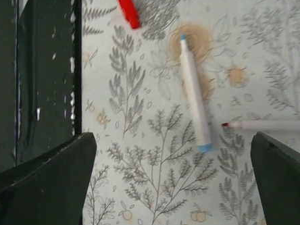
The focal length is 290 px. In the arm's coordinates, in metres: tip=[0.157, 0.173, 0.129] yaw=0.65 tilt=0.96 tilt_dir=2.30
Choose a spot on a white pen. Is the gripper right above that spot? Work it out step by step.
White pen: at (195, 93)
Spot straight below the gripper: (188, 134)
Error right in the image: about 0.007 m
Error up in the image: about 0.037 m
Image right, in the arm's axes = (cos(yaw), sin(yaw)) = (cos(0.65), sin(0.65)) = (0.796, 0.605)
Image up, in the arm's axes = (-sin(yaw), cos(yaw)) = (-0.605, 0.796)
Move = error right * image right + error up * image up = 0.007 * (0.796, 0.605) + 0.037 * (-0.605, 0.796) = (-0.017, 0.034) m
New position = tip + move = (0.157, 0.173) + (-0.017, 0.034) = (0.140, 0.207) m
Length of the move = sqrt((-0.017)^2 + 0.034^2) = 0.038 m
Lined up (within 0.02 m)? 0.038 >= 0.02, so no
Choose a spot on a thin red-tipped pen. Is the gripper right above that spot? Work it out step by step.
Thin red-tipped pen: at (274, 125)
Spot straight below the gripper: (188, 134)
Error right in the image: about 0.077 m
Error up in the image: about 0.008 m
Image right, in the arm's axes = (cos(yaw), sin(yaw)) = (cos(0.65), sin(0.65)) = (0.796, 0.605)
Image up, in the arm's axes = (-sin(yaw), cos(yaw)) = (-0.605, 0.796)
Move = error right * image right + error up * image up = 0.077 * (0.796, 0.605) + 0.008 * (-0.605, 0.796) = (0.056, 0.053) m
New position = tip + move = (0.157, 0.173) + (0.056, 0.053) = (0.213, 0.226) m
Length of the move = sqrt(0.056^2 + 0.053^2) = 0.077 m
Lined up (within 0.02 m)? 0.077 >= 0.02, so no
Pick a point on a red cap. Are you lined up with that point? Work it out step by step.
Red cap: at (128, 9)
Spot straight below the gripper: (188, 134)
Error right in the image: about -0.055 m
Error up in the image: about 0.118 m
Image right, in the arm's axes = (cos(yaw), sin(yaw)) = (cos(0.65), sin(0.65)) = (0.796, 0.605)
Image up, in the arm's axes = (-sin(yaw), cos(yaw)) = (-0.605, 0.796)
Move = error right * image right + error up * image up = -0.055 * (0.796, 0.605) + 0.118 * (-0.605, 0.796) = (-0.115, 0.061) m
New position = tip + move = (0.157, 0.173) + (-0.115, 0.061) = (0.042, 0.234) m
Length of the move = sqrt((-0.115)^2 + 0.061^2) = 0.130 m
Lined up (within 0.02 m)? 0.130 >= 0.02, so no
